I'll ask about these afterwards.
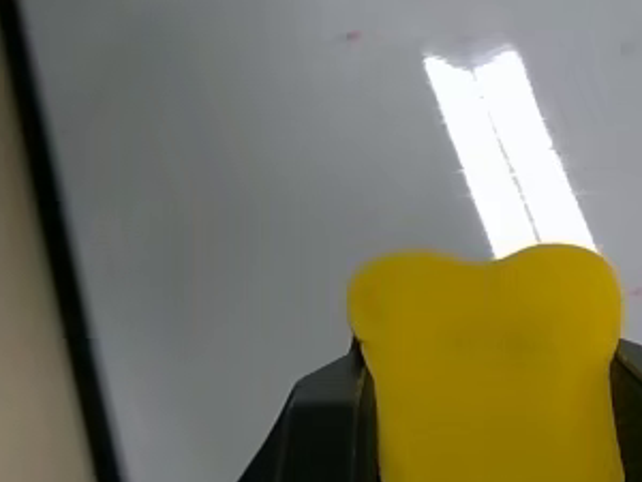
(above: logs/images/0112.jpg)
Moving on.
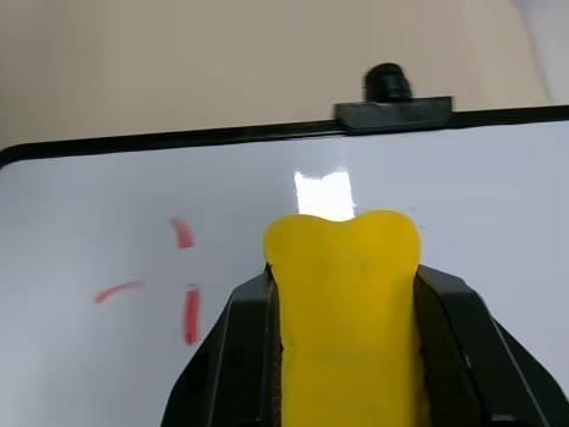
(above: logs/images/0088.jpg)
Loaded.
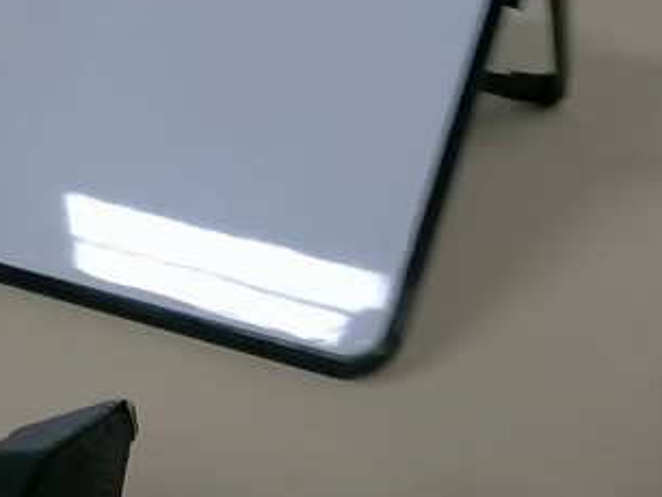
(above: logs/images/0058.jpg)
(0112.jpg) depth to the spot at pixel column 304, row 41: 18 cm.
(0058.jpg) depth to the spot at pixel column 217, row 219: 23 cm.
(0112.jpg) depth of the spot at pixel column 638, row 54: 17 cm.
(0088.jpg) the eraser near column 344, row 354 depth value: 9 cm.
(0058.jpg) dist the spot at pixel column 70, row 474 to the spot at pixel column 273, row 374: 15 cm.
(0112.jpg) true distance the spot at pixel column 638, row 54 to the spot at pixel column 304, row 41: 7 cm.
